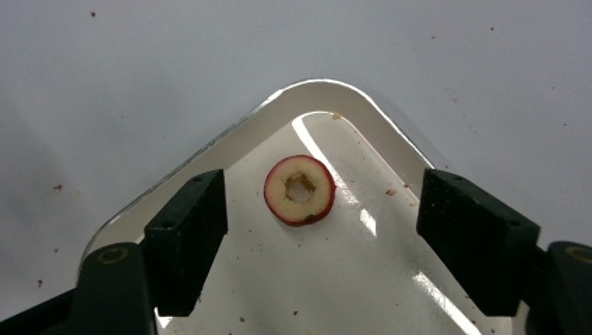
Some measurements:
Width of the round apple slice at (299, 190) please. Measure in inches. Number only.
1.1
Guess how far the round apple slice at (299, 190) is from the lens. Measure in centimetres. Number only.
12.7
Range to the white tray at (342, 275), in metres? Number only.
0.131
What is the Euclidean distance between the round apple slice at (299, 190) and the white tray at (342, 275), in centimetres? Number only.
4.2
